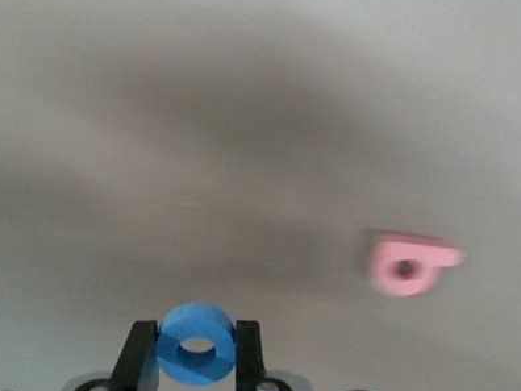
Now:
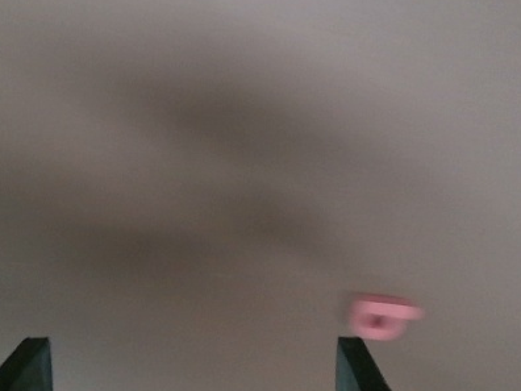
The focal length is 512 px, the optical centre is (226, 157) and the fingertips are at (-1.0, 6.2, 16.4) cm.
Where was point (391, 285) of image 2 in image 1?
[425, 222]
